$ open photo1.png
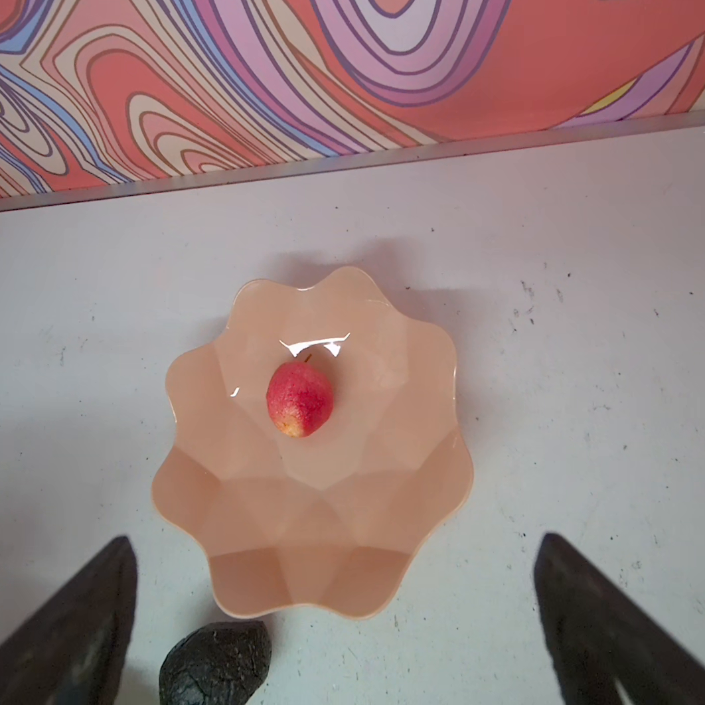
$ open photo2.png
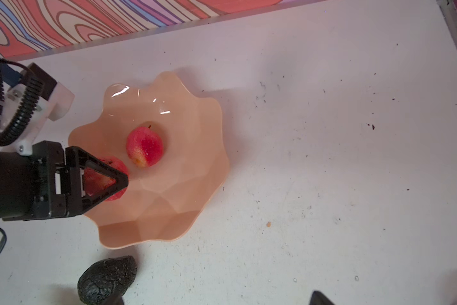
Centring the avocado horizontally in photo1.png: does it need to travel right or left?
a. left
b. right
b.
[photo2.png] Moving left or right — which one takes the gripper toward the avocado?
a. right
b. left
b.
